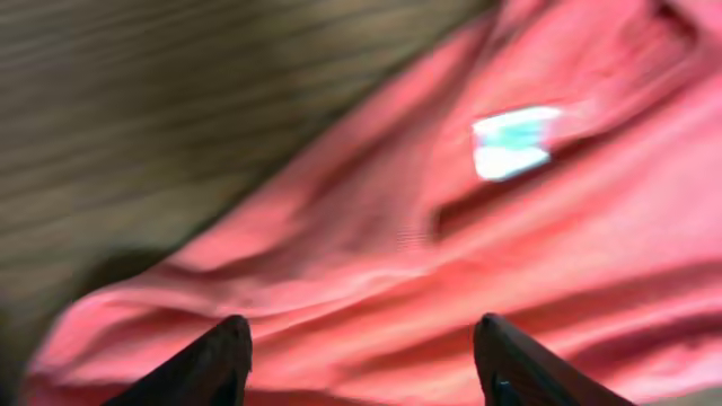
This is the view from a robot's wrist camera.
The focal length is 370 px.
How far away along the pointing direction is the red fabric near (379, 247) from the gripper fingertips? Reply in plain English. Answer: Ignoring sideways offset, the red fabric near (379, 247) is ahead of the fingertips along the tool axis by 0.085 metres.
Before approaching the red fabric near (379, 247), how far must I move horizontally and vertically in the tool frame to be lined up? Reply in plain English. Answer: Aligning the claw with the red fabric near (379, 247) in the tool frame takes 0.009 metres right and 0.028 metres down.
